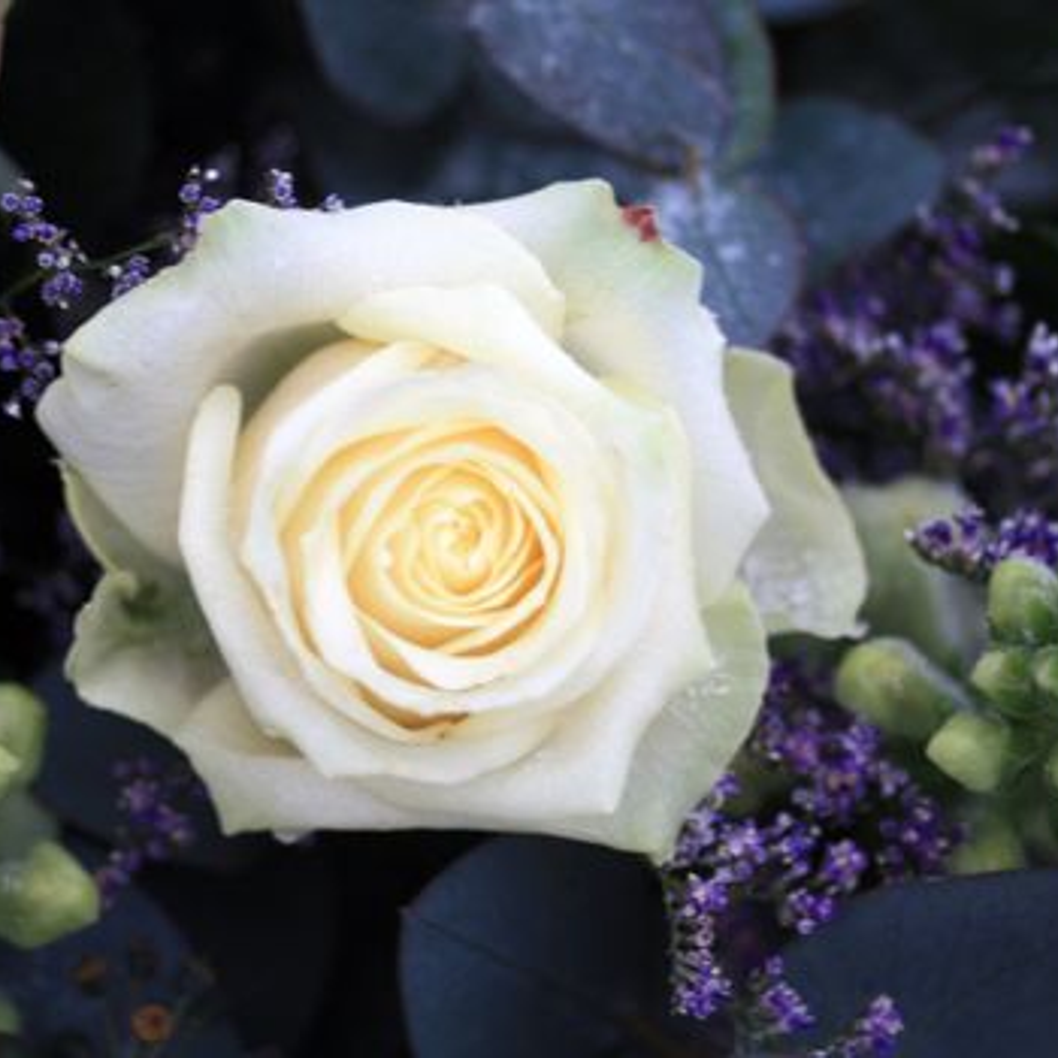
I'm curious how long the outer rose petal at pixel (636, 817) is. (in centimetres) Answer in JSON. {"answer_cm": 5.3}
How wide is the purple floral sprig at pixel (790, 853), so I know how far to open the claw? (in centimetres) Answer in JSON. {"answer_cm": 2.6}
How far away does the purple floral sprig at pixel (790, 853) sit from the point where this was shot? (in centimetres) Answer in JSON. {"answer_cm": 37.1}
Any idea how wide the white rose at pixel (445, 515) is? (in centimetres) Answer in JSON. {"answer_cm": 8.0}
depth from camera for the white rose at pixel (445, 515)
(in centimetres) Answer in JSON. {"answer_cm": 34.8}
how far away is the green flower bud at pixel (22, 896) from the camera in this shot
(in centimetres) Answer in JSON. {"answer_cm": 36.9}
